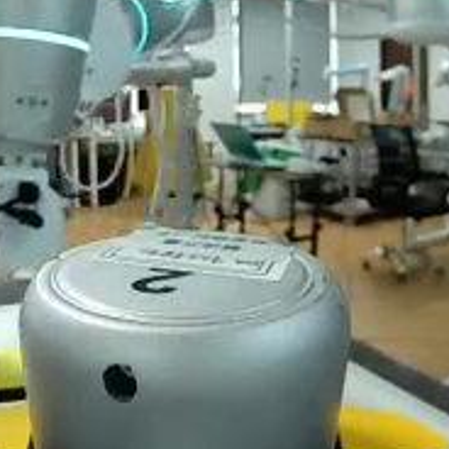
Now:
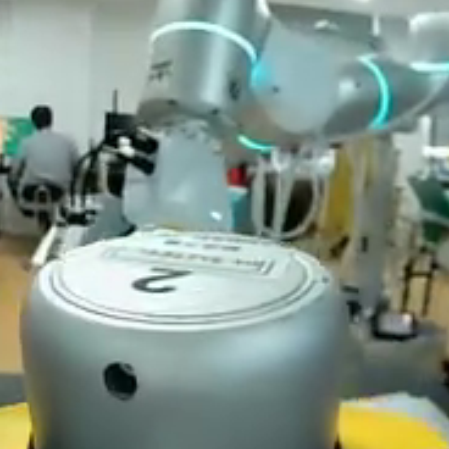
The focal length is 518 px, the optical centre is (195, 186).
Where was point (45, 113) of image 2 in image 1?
out of view
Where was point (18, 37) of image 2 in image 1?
out of view
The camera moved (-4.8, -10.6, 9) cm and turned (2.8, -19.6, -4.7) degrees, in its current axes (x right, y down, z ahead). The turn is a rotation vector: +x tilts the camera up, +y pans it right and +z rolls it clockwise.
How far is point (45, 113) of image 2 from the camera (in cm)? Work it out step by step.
Match in image 1: out of view, so can't triangulate
Depth by eye ≈ 412.0 cm
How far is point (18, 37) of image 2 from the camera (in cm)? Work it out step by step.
Match in image 1: out of view, so can't triangulate
Depth by eye ≈ 473.0 cm
